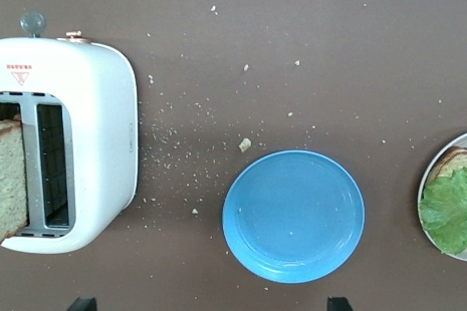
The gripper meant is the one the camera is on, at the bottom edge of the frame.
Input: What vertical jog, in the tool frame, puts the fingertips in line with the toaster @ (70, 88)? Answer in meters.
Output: Up 0.111 meters
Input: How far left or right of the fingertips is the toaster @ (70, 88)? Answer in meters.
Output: Left 0.149 meters
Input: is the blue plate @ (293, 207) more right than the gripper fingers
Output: Yes
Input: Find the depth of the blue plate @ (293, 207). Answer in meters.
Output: 0.558 meters
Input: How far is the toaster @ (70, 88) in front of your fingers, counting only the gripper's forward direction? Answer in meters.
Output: 0.214 meters
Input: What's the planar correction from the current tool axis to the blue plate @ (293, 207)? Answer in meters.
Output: Right 0.089 meters, then down 0.041 meters
